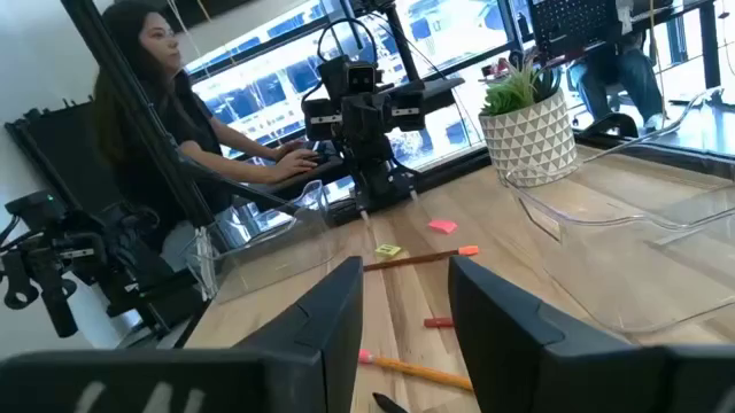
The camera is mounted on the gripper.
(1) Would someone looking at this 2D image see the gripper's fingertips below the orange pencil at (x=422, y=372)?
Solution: no
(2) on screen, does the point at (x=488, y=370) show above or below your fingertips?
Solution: below
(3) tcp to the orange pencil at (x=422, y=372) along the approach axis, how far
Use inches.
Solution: 6.4 inches
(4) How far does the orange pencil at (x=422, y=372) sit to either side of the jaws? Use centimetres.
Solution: right by 3.0 centimetres
